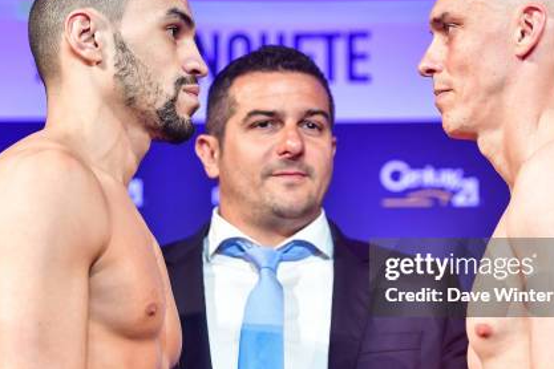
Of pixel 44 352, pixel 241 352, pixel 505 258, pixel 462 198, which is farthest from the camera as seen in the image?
pixel 462 198

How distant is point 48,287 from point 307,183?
1.51m

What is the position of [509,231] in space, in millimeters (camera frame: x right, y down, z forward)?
(501, 102, 2694)

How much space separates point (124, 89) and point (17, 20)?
1651 mm

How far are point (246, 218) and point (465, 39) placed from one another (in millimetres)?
1116

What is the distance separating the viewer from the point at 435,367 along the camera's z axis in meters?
3.67

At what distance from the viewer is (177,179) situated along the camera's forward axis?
14.2ft

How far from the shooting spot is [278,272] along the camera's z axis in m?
3.83

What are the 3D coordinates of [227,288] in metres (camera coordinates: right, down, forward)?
(-0.15, 0.31, 3.78)

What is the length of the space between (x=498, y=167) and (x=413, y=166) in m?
1.22

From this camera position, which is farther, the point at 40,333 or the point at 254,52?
the point at 254,52

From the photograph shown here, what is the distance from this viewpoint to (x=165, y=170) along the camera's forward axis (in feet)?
14.2

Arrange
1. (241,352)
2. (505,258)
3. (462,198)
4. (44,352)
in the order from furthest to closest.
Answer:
(462,198), (241,352), (505,258), (44,352)

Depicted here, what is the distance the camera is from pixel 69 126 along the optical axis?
279cm

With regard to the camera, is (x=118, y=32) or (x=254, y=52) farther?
(x=254, y=52)

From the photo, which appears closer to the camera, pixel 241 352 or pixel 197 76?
pixel 197 76

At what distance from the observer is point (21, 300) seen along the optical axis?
94.8 inches

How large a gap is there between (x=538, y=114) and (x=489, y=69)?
170 millimetres

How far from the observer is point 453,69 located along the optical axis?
121 inches

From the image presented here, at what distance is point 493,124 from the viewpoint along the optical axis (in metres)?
3.01

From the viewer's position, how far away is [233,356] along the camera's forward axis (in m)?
3.62

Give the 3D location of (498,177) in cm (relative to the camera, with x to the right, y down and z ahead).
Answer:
(76, -2, 426)

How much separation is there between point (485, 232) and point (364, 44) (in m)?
0.78
